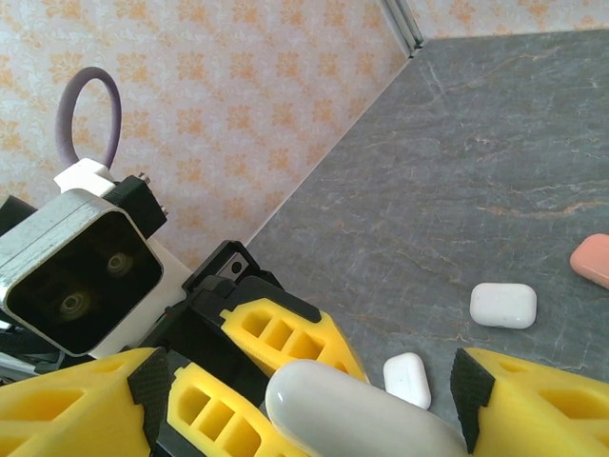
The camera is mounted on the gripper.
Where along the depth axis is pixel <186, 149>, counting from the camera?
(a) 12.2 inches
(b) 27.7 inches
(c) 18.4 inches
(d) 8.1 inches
b
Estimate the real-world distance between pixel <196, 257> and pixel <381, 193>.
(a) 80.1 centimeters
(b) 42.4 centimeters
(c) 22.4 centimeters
b
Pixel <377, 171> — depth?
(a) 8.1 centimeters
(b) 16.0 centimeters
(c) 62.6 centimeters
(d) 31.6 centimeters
c
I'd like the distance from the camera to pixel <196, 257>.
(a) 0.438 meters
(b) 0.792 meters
b
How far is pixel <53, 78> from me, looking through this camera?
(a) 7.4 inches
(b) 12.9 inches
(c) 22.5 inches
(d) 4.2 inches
c
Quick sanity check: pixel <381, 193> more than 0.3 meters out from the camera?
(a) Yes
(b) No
a
